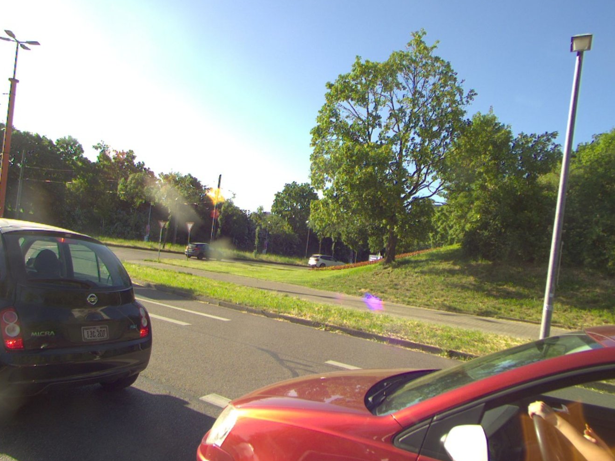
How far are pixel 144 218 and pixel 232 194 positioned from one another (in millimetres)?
20420

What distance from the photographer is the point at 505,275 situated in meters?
20.0

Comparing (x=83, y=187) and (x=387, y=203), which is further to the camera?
(x=83, y=187)

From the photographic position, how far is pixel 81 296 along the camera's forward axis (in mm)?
3630

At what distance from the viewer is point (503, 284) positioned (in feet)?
62.3

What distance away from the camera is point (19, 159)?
5957 centimetres

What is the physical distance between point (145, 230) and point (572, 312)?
68366 mm

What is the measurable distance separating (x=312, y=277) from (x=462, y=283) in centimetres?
932

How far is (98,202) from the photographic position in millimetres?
70850

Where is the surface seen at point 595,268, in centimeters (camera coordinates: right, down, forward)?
(1110, 143, 1859)

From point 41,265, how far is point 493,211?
2251cm

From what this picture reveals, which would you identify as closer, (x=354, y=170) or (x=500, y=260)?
(x=500, y=260)

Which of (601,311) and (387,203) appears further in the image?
(387,203)

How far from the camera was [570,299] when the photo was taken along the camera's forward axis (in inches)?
670

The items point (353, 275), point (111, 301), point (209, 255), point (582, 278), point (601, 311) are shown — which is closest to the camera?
point (111, 301)

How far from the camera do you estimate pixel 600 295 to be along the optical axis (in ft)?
55.9

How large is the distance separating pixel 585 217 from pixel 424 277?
21.7ft

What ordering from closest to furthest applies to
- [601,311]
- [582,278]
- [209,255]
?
[601,311]
[582,278]
[209,255]

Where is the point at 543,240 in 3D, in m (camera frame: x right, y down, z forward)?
(9.87, 0.45, 20.10)

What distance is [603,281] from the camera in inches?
704

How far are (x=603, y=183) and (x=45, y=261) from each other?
2116 cm

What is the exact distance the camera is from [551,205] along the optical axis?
69.0 feet

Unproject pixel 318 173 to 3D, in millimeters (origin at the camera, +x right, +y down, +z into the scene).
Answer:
(513, -2667, 22822)
